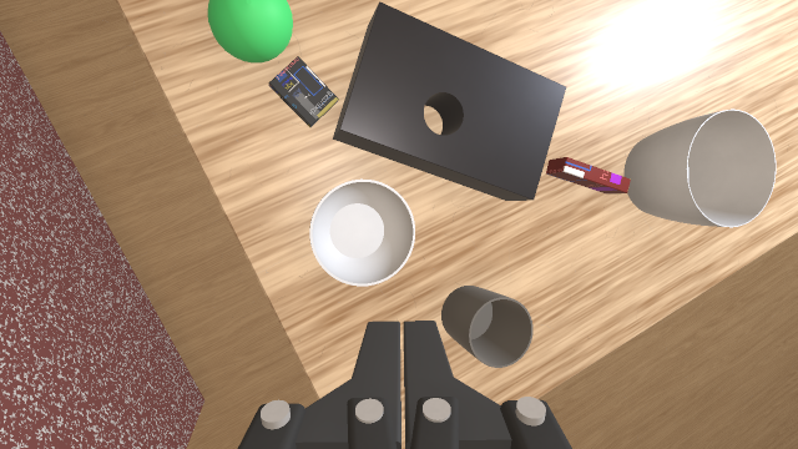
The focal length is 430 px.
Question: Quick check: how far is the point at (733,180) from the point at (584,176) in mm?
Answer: 181 millimetres.

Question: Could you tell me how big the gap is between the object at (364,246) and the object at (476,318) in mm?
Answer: 68 millimetres.

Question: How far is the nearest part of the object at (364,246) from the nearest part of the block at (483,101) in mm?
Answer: 29 millimetres.

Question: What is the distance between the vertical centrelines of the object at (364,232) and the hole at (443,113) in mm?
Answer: 127 millimetres.

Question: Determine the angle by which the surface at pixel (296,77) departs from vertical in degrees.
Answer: 90 degrees.

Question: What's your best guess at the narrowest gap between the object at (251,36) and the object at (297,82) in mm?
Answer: 13 millimetres.

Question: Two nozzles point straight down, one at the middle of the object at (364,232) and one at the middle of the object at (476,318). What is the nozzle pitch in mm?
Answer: 147 millimetres.

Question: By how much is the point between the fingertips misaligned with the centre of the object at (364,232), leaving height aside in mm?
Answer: 47 millimetres.

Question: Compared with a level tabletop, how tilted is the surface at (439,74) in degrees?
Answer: 0 degrees.

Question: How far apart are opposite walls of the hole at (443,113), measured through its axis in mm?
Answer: 38 millimetres.

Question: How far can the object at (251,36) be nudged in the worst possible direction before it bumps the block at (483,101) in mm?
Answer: 60 millimetres.

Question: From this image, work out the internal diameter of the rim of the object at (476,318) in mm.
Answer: 60 millimetres.

